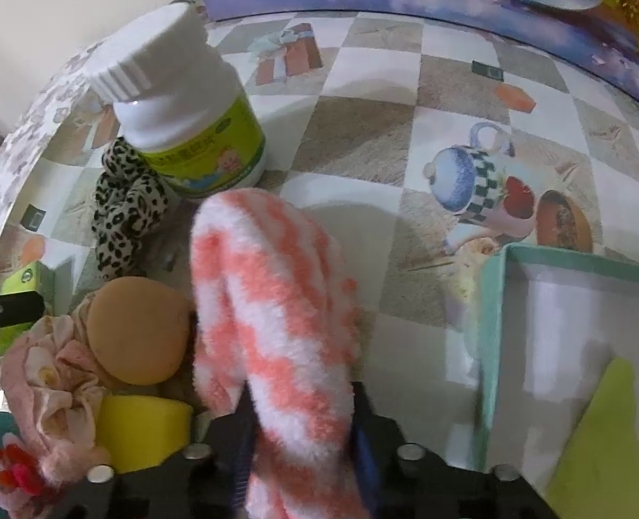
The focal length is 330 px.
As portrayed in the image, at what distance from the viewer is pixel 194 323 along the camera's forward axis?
0.15 meters

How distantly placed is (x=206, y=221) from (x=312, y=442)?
0.07 m

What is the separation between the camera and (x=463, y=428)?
11.2 centimetres

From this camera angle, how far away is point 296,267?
0.10 m

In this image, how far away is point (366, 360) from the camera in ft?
0.43

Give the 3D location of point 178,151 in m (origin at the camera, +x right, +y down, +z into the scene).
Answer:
(-0.058, -0.048, 0.124)

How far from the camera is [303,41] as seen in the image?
231mm

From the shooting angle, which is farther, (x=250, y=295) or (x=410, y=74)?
(x=410, y=74)

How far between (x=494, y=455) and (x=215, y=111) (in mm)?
181

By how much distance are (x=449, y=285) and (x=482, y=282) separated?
0.02 metres

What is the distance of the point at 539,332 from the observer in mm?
119

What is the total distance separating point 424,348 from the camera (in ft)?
0.42

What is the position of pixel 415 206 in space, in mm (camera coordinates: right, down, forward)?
(47, -27, 155)

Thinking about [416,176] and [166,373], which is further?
[416,176]

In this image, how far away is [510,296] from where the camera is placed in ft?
0.42

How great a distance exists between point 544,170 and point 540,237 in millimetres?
47

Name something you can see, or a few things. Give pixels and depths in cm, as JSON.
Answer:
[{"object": "mint-rimmed tray", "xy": [496, 313], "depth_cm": 10.1}, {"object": "pink-and-white fluffy sock", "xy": [278, 334], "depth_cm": 8.6}]

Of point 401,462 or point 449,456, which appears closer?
point 401,462
